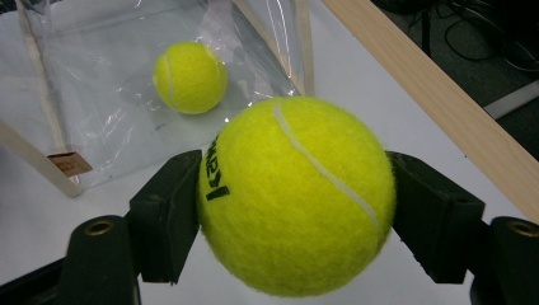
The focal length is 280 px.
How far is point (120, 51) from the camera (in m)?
0.312
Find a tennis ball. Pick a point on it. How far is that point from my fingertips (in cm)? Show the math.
Where the fingertips would meet: at (290, 168), depth ≈ 11.2 cm
Tennis ball: at (296, 200), depth ≈ 6.9 cm
Ahead = object depth - fingertip depth = 6.9 - 11.2 = -4.3 cm
Right of the fingertips ≈ -0.2 cm
Down from the fingertips ≈ 0.5 cm
Straight-line distance = √(ahead² + right² + down²) = √((-4.3)² + (-0.2)² + 0.5²) = 4.3 cm
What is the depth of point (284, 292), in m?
0.076
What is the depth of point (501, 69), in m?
1.290
